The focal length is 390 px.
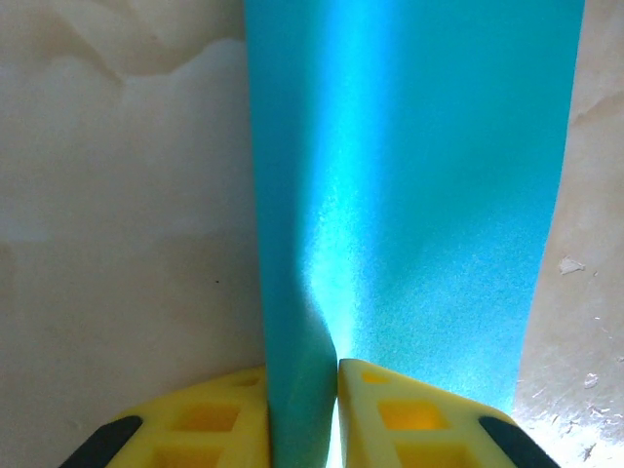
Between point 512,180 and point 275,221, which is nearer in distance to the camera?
point 275,221

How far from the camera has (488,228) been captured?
0.331 feet

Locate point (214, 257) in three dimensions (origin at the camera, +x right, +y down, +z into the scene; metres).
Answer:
(-0.018, 0.004, 0.077)

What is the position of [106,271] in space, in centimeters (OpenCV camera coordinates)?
(-3.7, 0.6, 7.0)

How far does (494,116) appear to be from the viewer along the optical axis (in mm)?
92

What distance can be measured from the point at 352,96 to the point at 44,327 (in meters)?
0.07

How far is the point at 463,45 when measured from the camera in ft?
0.28

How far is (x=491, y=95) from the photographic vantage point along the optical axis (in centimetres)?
9.0

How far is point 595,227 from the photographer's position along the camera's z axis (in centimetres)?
11.9

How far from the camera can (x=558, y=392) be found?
0.444 ft

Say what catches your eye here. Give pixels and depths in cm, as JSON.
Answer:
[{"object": "sheet", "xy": [420, 195], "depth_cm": 9.0}]

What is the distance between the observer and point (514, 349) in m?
0.12

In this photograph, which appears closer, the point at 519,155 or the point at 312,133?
the point at 312,133

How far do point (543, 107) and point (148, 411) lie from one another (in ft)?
0.37

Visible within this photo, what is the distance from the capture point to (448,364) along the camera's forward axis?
108 mm

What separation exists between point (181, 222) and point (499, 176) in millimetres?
78

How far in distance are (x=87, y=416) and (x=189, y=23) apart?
0.253 ft
